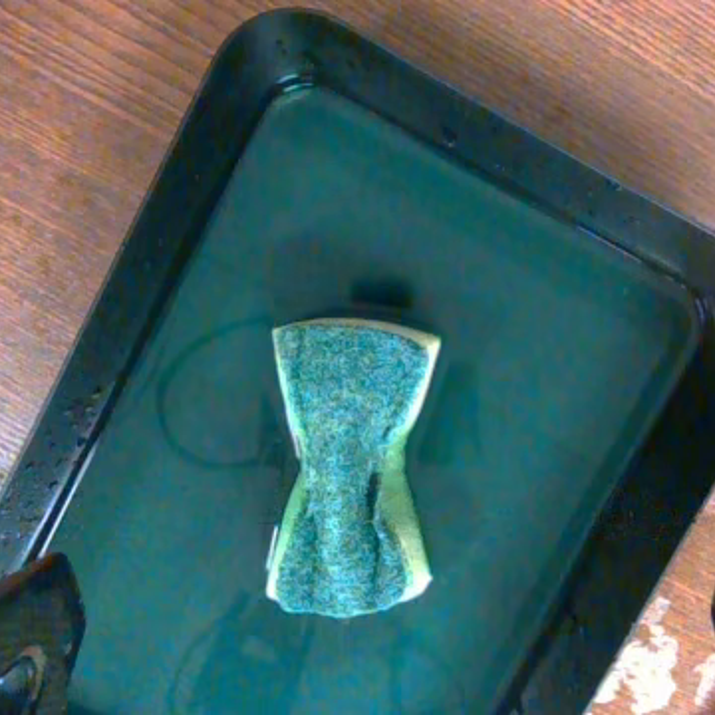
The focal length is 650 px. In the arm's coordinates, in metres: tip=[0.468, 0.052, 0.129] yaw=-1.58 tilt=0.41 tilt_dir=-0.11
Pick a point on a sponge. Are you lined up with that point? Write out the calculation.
Sponge: pixel (354, 364)
Going straight down, the gripper lands at: (383, 448)
Offset right in the image: about -0.009 m
Offset up in the image: about 0.027 m
Image right, in the arm's axes = (cos(yaw), sin(yaw)) = (cos(-1.58), sin(-1.58)) = (-0.009, -1.000)
Image up, in the arm's axes = (-sin(yaw), cos(yaw)) = (1.000, -0.009)
Move = offset right * image right + offset up * image up = -0.009 * (-0.009, -1.000) + 0.027 * (1.000, -0.009) = (0.027, 0.009) m
Goal = tip + move = (0.468, 0.052) + (0.027, 0.009) = (0.495, 0.061) m
Distance to move = sqrt(0.027^2 + 0.009^2) = 0.028 m
Lined up (within 0.02 m)? 0.028 >= 0.02, so no
